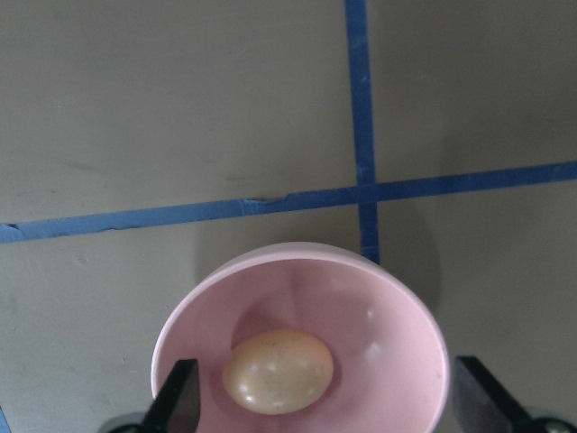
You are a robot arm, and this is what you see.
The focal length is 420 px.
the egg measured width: 5.8 centimeters
